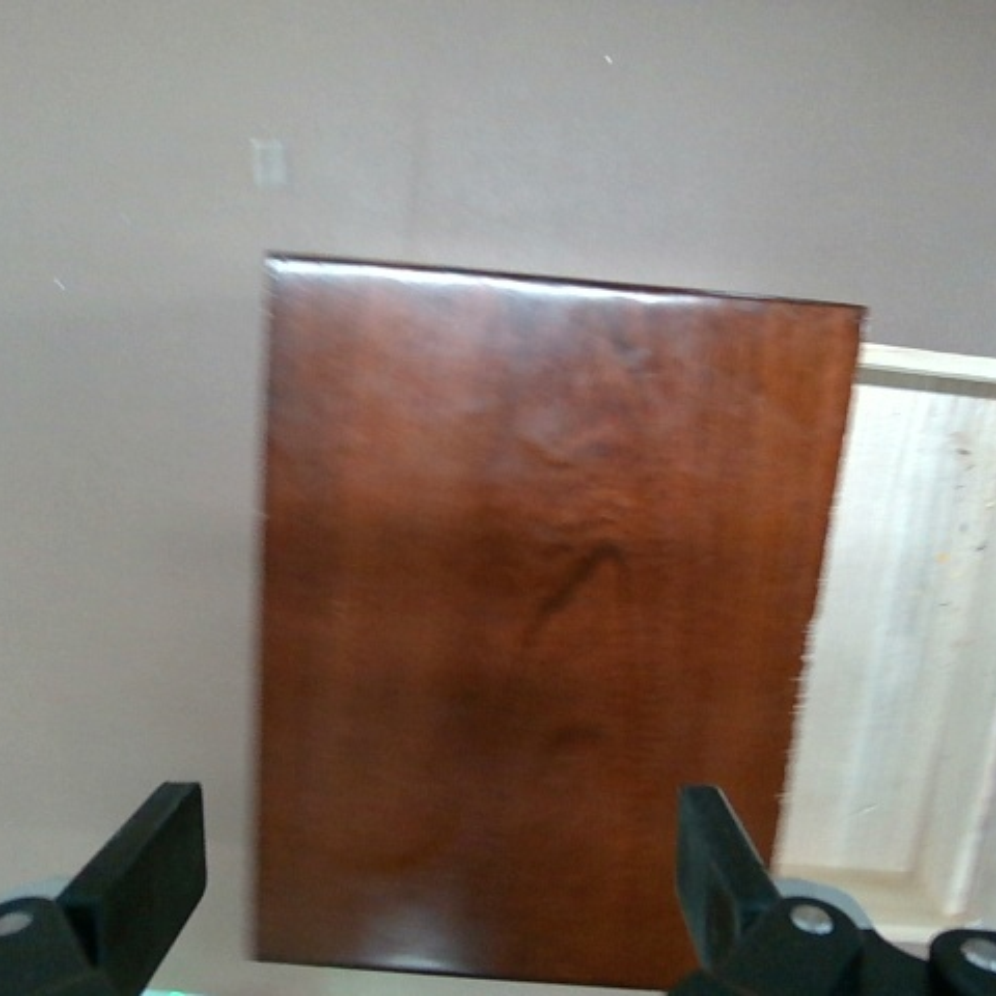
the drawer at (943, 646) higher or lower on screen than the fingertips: higher
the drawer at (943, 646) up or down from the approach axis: down
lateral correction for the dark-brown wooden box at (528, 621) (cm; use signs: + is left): -3
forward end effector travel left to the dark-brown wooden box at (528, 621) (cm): 20
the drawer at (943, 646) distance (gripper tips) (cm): 41
